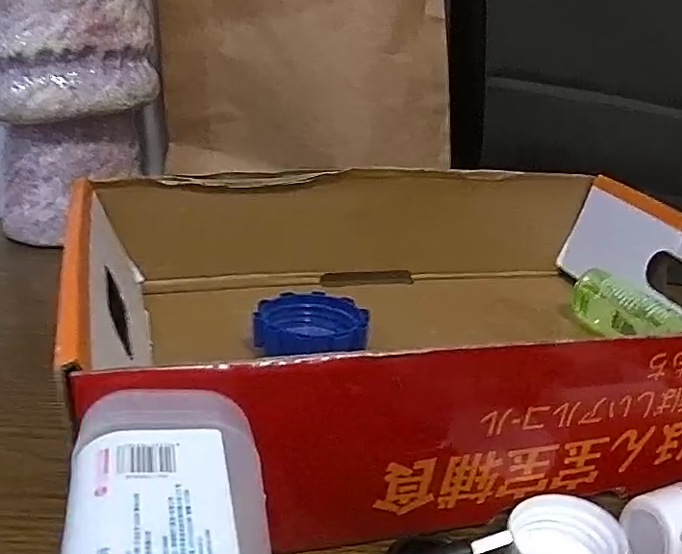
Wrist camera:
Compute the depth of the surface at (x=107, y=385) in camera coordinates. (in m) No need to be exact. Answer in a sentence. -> The camera sees the surface at (x=107, y=385) at a depth of 0.17 m.
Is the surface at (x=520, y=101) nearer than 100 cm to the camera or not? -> yes
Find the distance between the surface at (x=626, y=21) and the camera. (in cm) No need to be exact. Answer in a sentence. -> Looking through the camera, the surface at (x=626, y=21) is about 45 cm away.
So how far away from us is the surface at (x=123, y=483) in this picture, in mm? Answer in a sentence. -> The surface at (x=123, y=483) sits 125 mm from the camera.
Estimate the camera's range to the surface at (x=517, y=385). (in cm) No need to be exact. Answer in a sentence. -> From the lens, the surface at (x=517, y=385) is about 21 cm away.
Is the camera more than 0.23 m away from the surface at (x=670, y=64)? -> yes
